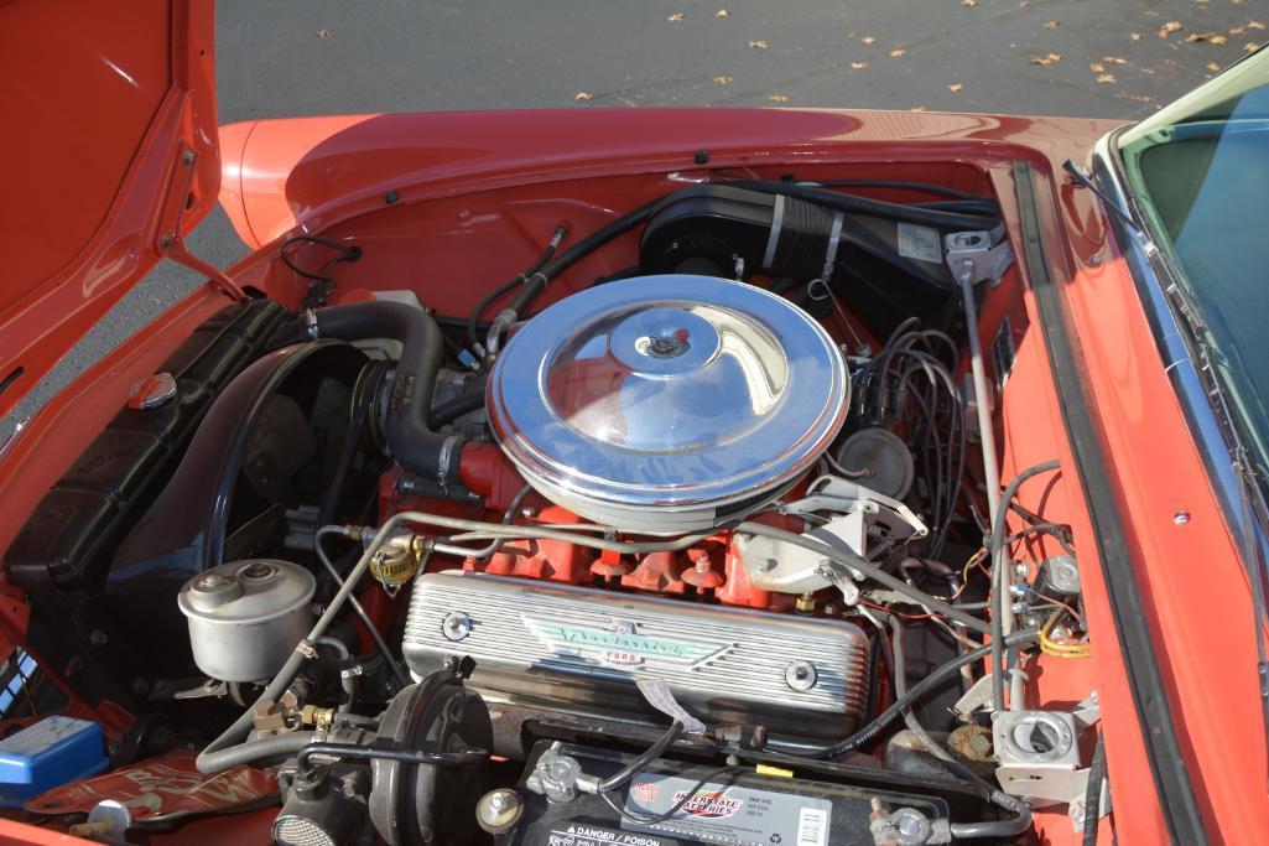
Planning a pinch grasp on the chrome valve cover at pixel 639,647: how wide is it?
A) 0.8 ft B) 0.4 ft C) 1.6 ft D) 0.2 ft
B)
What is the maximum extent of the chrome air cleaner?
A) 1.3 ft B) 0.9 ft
A)
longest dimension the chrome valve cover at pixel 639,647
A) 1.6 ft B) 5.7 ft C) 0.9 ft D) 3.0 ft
A)
